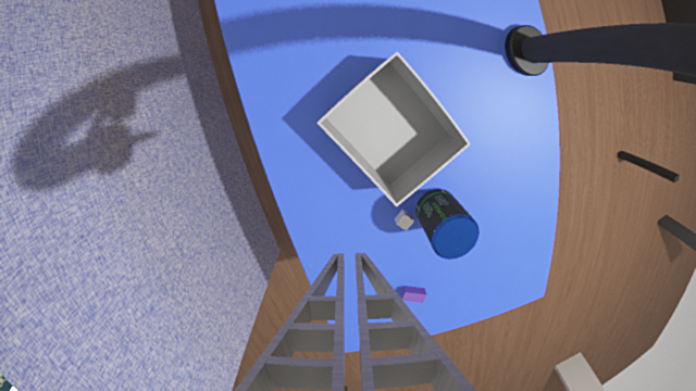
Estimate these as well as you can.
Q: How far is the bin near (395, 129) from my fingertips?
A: About 352 mm.
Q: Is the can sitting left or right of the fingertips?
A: Right.
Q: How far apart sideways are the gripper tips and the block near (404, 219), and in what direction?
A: Right: 95 mm.
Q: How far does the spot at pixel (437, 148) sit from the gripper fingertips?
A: About 359 mm.
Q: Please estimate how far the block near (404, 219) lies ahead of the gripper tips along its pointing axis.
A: About 328 mm.
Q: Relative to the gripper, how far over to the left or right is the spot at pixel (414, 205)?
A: Right: 117 mm.
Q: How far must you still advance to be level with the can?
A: About 239 mm.
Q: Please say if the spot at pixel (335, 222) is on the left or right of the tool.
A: Left.
